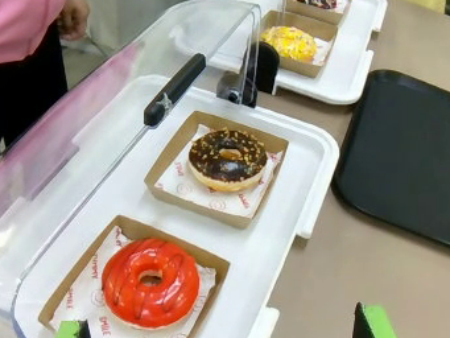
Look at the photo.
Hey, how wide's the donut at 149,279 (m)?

0.091 m

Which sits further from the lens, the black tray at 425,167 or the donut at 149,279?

the black tray

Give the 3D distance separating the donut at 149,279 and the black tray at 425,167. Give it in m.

0.421 m

